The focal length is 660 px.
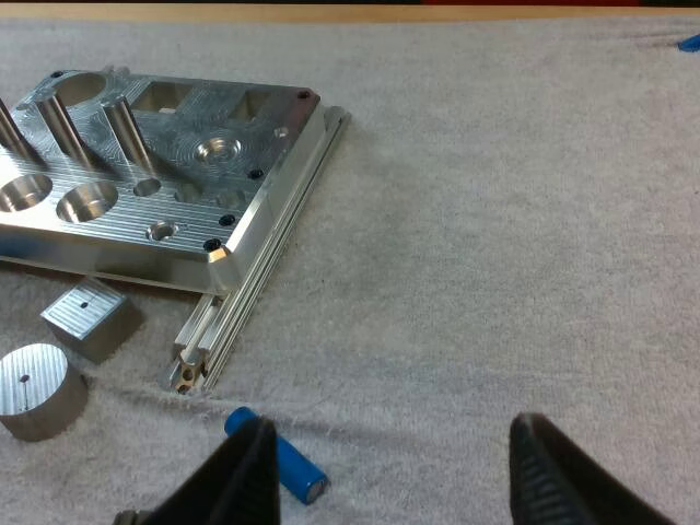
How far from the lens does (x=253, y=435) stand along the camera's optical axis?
100mm

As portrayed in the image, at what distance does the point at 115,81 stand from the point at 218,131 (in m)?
0.13

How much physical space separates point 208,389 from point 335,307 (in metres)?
0.10

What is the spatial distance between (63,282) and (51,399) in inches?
4.90

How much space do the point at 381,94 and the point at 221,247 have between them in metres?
0.27

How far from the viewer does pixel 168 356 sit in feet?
1.38

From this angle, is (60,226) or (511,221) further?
(511,221)

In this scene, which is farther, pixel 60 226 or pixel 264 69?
pixel 264 69

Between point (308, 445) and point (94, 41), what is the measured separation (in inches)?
22.33

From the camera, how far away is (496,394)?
1.238 ft

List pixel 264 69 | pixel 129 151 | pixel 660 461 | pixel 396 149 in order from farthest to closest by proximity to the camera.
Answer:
pixel 264 69
pixel 396 149
pixel 129 151
pixel 660 461

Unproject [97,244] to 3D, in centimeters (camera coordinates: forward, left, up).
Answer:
(42.0, 16.3, 1.8)

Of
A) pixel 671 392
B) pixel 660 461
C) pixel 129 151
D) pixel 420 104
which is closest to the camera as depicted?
pixel 660 461

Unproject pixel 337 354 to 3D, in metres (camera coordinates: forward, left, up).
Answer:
(0.408, 0.013, -0.050)

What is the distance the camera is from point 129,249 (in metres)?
0.41

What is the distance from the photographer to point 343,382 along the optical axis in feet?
1.29

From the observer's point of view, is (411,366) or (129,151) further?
(129,151)

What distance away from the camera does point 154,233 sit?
1.380ft

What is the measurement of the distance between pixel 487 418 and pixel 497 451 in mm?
20

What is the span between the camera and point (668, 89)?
0.56m

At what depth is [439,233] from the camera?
1.543 ft

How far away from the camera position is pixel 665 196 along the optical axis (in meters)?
0.47

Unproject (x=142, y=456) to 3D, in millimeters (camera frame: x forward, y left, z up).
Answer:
(375, 120, -103)
